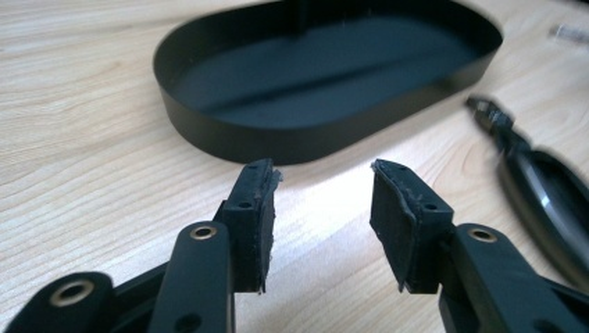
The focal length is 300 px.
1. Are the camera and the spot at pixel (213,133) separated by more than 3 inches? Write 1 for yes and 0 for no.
1
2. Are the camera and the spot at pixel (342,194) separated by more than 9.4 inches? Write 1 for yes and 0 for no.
0
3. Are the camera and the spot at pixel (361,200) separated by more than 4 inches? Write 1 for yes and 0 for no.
1
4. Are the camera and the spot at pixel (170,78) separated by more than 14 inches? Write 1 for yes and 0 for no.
0
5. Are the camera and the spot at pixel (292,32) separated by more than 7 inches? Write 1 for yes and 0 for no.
1
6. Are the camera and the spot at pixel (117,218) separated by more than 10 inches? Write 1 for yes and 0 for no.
0
